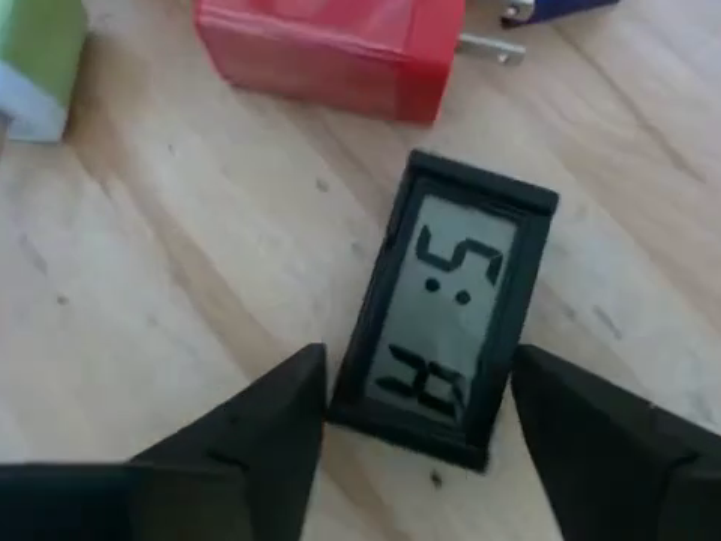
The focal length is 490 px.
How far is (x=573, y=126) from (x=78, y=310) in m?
0.134

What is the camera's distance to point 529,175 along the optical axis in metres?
0.125

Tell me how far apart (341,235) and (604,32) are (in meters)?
0.091

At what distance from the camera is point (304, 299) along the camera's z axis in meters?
0.120

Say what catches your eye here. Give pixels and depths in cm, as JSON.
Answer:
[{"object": "red block", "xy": [332, 53], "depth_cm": 10.2}, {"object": "little clock", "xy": [440, 307], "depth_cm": 10.4}]

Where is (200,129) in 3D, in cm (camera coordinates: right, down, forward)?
(-4.2, -3.7, 12.8)

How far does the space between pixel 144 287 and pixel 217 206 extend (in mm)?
27

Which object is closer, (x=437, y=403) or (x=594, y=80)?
(x=437, y=403)

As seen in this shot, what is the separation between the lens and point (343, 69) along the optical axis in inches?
4.23

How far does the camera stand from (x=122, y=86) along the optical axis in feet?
0.426

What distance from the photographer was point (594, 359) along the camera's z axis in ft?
0.386

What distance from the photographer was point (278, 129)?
0.127 metres

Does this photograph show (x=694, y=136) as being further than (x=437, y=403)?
Yes

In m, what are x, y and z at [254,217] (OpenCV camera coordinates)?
(-0.027, -0.013, 0.124)

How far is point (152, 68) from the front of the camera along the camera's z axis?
131 mm

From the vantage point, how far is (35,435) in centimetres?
11.7

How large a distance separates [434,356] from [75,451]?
0.088 meters

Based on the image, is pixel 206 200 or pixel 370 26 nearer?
pixel 370 26
